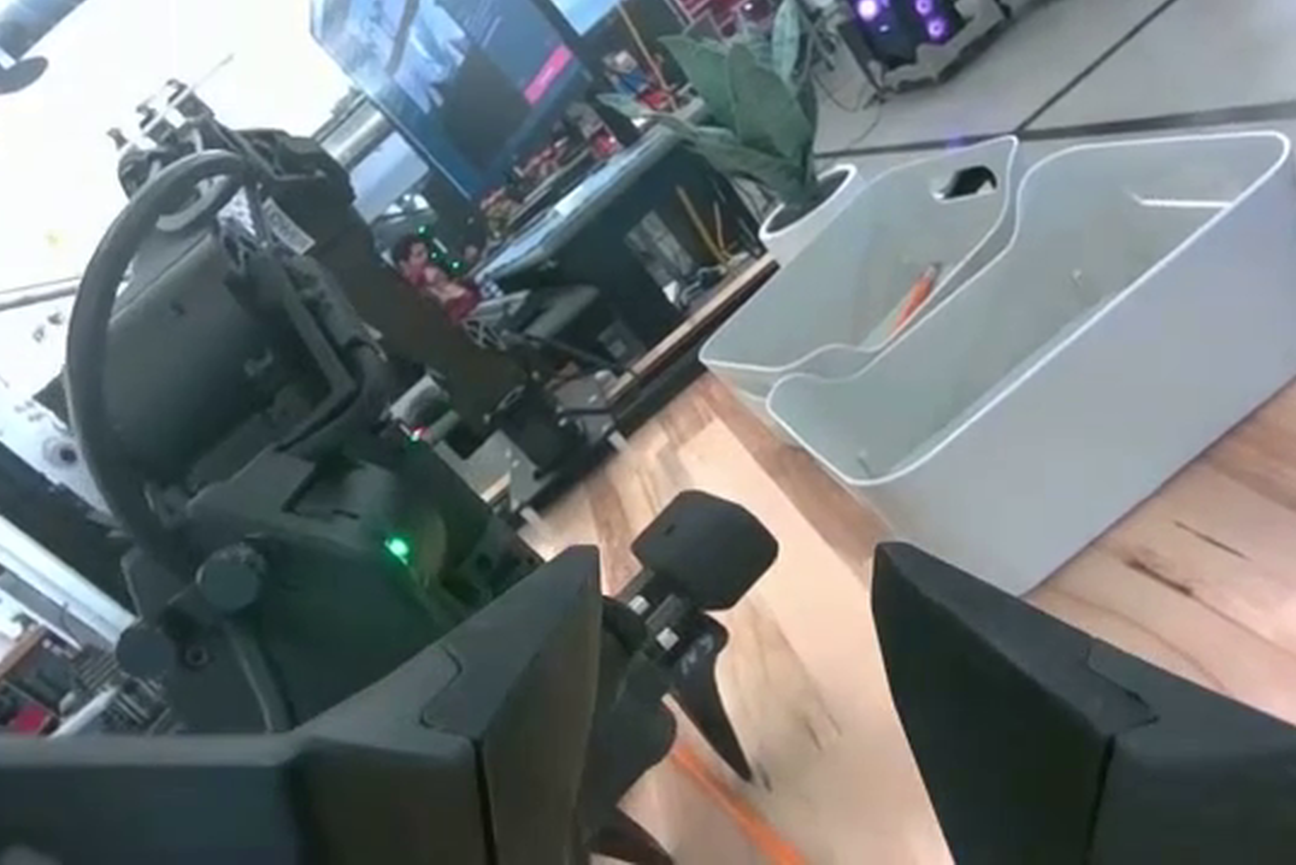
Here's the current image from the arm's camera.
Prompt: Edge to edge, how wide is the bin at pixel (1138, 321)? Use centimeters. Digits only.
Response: 17.9

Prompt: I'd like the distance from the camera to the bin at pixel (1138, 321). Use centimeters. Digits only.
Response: 26.5

